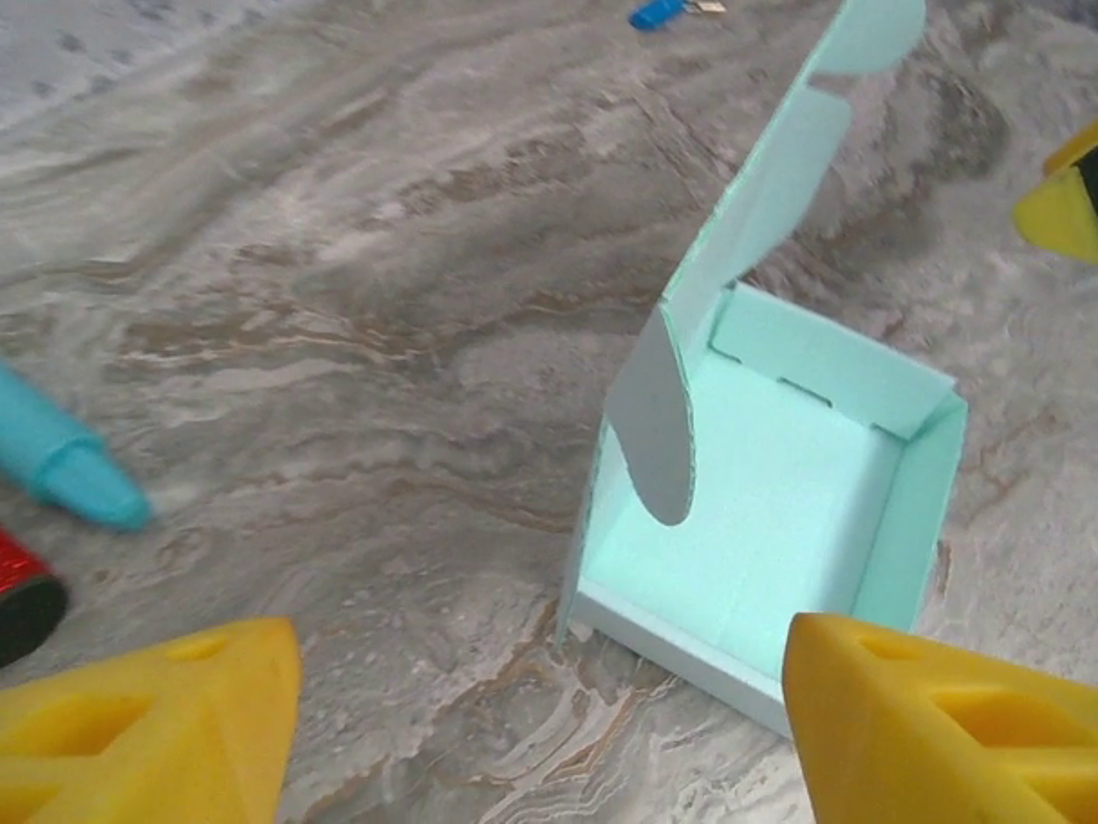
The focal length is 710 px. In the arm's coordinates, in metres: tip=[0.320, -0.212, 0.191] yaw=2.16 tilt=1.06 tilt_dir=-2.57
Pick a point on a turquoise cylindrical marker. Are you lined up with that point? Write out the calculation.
Turquoise cylindrical marker: at (53, 454)
Where the gripper would land if lowered straight down: (521, 794)
Offset right in the image ≈ -0.180 m
Offset up in the image ≈ 0.107 m
Image right, in the arm's axes = (cos(yaw), sin(yaw)) = (cos(2.16), sin(2.16)) = (-0.556, 0.831)
Image up, in the arm's axes = (-sin(yaw), cos(yaw)) = (-0.831, -0.556)
Move = offset right × image right + offset up × image up = -0.180 × (-0.556, 0.831) + 0.107 × (-0.831, -0.556) = (0.011, -0.209) m
Target = tip + move = (0.320, -0.212) + (0.011, -0.209) = (0.331, -0.421) m
Length of the move = √(0.011² + (-0.209)²) = 0.209 m
Lined up (within 0.02 m)? 0.209 ≥ 0.02, so no
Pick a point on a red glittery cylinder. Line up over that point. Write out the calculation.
Red glittery cylinder: at (4, 602)
Where the gripper would land if lowered straight down: (521, 794)
Offset right in the image ≈ -0.172 m
Offset up in the image ≈ 0.050 m
Image right, in the arm's axes = (cos(yaw), sin(yaw)) = (cos(2.16), sin(2.16)) = (-0.556, 0.831)
Image up, in the arm's axes = (-sin(yaw), cos(yaw)) = (-0.831, -0.556)
Move = offset right × image right + offset up × image up = -0.172 × (-0.556, 0.831) + 0.050 × (-0.831, -0.556) = (0.054, -0.171) m
Target = tip + move = (0.320, -0.212) + (0.054, -0.171) = (0.374, -0.383) m
Length of the move = √(0.054² + (-0.171)²) = 0.179 m
Lined up already (within 0.02 m)? 0.179 ≥ 0.02, so no
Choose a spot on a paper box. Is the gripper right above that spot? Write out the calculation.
Paper box: at (775, 470)
Where the gripper would land if lowered straight down: (521, 794)
Offset right in the image ≈ 0.108 m
Offset up in the image ≈ 0.124 m
Image right, in the arm's axes = (cos(yaw), sin(yaw)) = (cos(2.16), sin(2.16)) = (-0.556, 0.831)
Image up, in the arm's axes = (-sin(yaw), cos(yaw)) = (-0.831, -0.556)
Move = offset right × image right + offset up × image up = 0.108 × (-0.556, 0.831) + 0.124 × (-0.831, -0.556) = (-0.163, 0.021) m
Target = tip + move = (0.320, -0.212) + (-0.163, 0.021) = (0.157, -0.191) m
Length of the move = √((-0.163)² + 0.021²) = 0.164 m
Lined up (within 0.02 m)? 0.164 ≥ 0.02, so no
